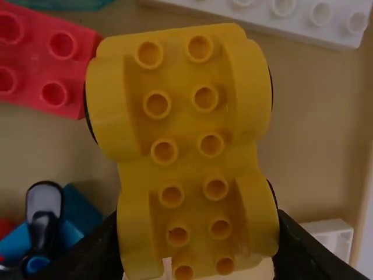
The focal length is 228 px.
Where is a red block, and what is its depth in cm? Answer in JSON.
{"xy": [70, 72], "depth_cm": 7.7}
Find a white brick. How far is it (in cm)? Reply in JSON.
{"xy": [303, 22], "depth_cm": 9.3}
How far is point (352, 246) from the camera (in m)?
0.125
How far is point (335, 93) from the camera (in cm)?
11.0
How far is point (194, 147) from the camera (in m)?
0.077
